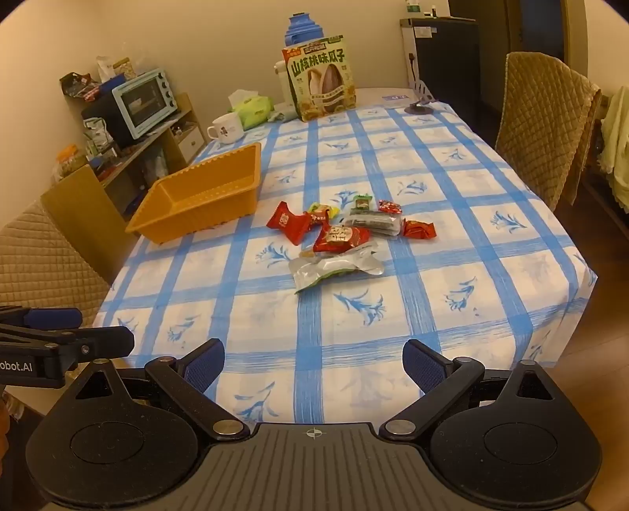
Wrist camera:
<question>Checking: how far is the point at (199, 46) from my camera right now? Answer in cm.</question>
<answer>115 centimeters</answer>
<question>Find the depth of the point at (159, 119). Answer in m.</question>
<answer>1.26 meters</answer>
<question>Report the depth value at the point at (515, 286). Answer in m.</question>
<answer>0.30 meters</answer>
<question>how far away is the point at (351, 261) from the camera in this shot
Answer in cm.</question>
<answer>36 centimeters</answer>
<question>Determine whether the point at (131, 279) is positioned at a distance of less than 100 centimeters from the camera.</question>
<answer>yes</answer>
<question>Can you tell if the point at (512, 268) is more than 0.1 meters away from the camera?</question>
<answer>yes</answer>
